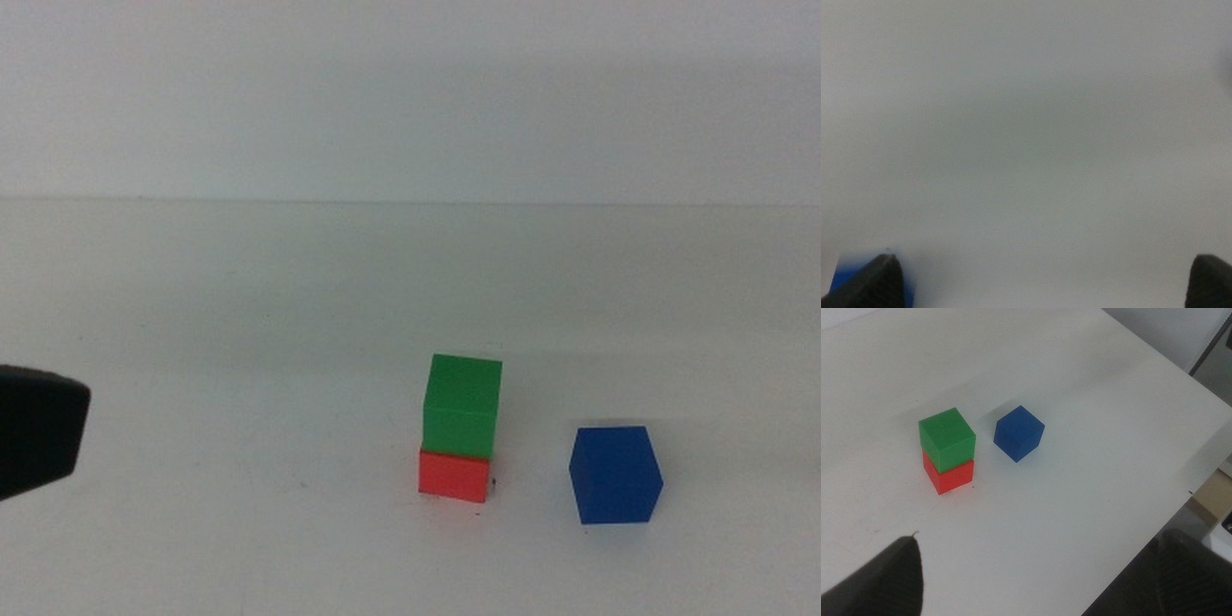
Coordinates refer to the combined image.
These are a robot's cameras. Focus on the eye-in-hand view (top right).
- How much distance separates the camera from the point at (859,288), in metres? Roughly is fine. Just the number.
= 0.09
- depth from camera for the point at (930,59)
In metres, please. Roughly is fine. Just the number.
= 0.64
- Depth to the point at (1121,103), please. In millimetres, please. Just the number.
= 589
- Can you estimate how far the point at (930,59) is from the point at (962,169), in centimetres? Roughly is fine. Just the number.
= 20
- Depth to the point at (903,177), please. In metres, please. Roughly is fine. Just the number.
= 0.54
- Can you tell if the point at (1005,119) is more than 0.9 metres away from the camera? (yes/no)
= No.
